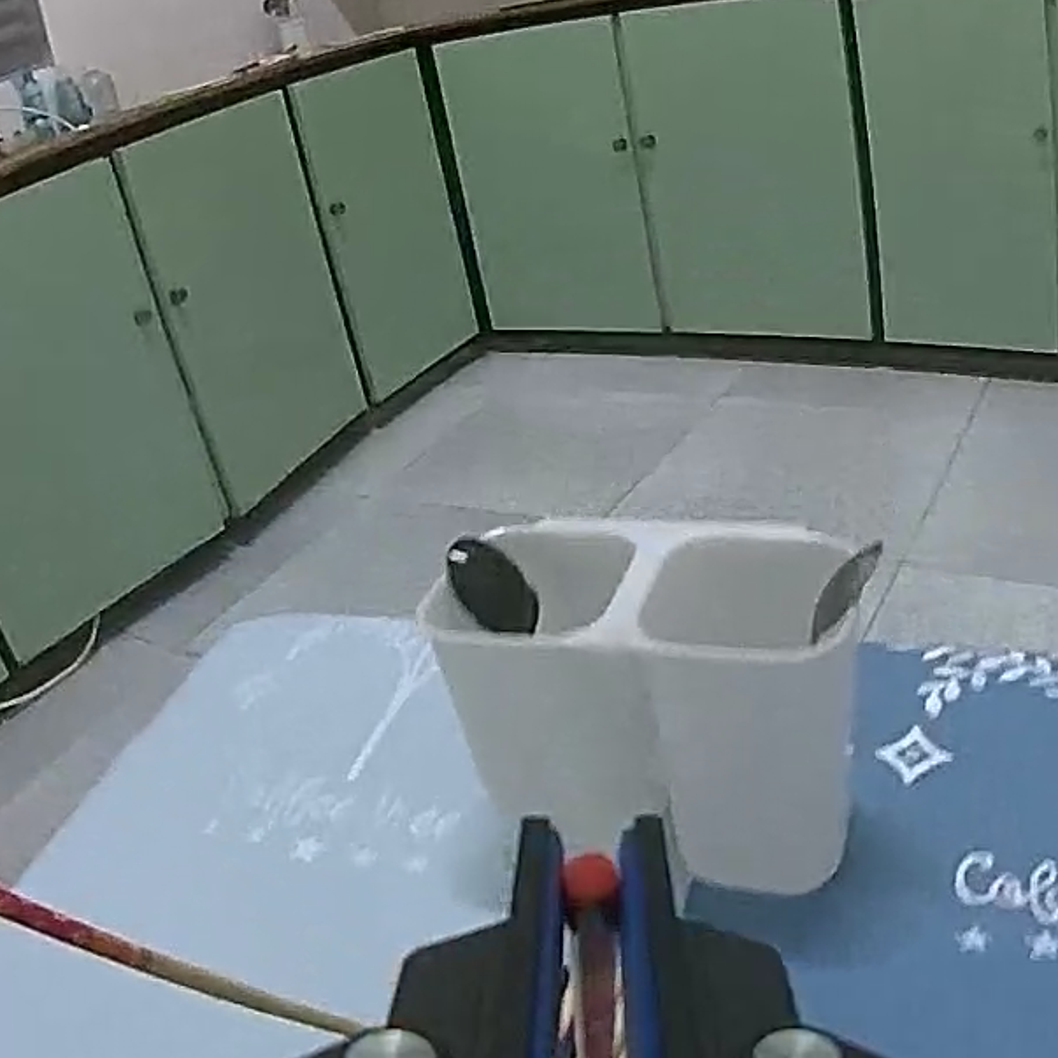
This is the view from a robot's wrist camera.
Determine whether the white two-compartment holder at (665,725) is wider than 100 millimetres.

yes

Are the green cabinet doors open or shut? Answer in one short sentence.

The green cabinet doors are shut.

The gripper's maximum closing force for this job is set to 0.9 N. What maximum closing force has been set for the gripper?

0.9 N

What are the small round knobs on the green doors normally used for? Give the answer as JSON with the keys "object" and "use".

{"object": "small round knobs", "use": "pulling the cabinet doors open and pushing them closed"}

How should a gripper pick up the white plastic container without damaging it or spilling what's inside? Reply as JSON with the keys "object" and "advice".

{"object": "white plastic container", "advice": "Grip it gently but firmly by a wall, keep it upright and lift it slowly."}

